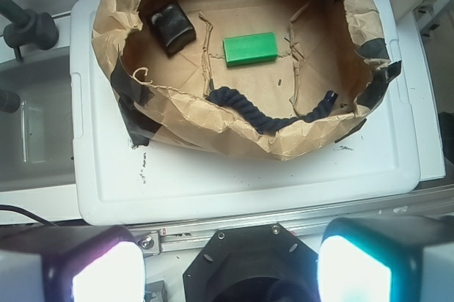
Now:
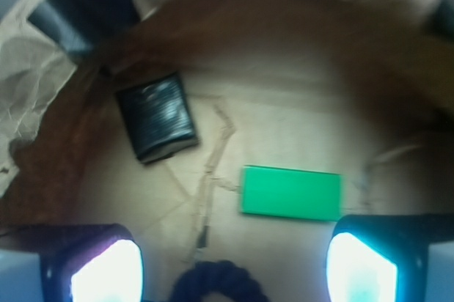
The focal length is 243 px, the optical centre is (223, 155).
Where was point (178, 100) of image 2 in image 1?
[179, 13]
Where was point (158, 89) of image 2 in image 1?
[167, 9]
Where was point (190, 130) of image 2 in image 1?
[190, 27]
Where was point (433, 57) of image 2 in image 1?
out of view
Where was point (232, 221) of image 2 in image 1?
[224, 73]
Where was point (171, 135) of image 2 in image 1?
[182, 31]
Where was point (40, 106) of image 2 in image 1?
[135, 8]
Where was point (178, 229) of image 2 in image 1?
[197, 84]
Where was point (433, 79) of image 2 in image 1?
out of view
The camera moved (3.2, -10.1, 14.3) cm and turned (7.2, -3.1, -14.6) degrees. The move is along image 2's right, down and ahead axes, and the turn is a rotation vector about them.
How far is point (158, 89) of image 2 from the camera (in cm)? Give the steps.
Match in image 1: (167, 9)
Lens distortion: too large to triangulate
Estimated depth ~ 15.5 cm
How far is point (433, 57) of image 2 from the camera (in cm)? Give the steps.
Match in image 1: out of view, so can't triangulate
Estimated depth ~ 9.4 cm
